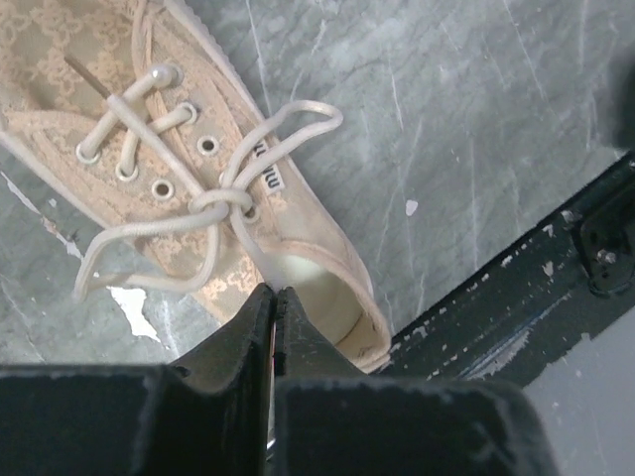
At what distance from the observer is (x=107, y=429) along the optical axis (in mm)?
30

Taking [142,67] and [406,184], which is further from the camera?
[406,184]

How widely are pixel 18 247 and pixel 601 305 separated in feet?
1.358

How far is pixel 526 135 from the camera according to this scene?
292mm

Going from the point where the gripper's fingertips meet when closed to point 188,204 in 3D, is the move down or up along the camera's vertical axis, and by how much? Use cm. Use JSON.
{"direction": "up", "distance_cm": 3.2}

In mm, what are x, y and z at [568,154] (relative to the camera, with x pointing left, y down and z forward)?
(-176, -59, 309)

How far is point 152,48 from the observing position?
0.528ft

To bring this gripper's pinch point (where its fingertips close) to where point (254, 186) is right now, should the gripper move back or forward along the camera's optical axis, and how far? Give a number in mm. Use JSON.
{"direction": "forward", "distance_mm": 29}

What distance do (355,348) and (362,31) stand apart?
0.553 ft

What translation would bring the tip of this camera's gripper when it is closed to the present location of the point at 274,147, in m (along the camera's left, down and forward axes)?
(0.005, -0.057, 0.032)

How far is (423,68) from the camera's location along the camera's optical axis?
0.834 ft

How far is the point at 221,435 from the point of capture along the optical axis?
51mm

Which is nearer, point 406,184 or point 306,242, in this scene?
point 306,242

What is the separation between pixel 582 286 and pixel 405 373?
0.161m

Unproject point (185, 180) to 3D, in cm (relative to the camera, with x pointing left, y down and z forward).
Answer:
(5.3, -2.3, 16.9)

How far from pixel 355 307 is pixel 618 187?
0.835 feet

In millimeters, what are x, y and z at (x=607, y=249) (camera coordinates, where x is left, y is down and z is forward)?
(-220, 9, 334)

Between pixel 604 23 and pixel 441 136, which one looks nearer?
pixel 441 136

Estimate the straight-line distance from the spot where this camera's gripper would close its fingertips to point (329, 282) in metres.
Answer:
0.054

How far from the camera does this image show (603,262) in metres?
0.335

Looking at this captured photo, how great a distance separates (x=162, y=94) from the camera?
16.5 cm

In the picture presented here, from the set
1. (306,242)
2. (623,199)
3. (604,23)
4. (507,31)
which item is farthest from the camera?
(623,199)

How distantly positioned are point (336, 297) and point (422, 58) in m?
0.151

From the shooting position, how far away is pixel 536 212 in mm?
313

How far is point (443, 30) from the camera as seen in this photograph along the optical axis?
0.252 m

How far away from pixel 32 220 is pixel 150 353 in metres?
0.095

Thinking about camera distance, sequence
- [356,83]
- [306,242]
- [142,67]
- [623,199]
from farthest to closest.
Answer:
[623,199]
[356,83]
[306,242]
[142,67]
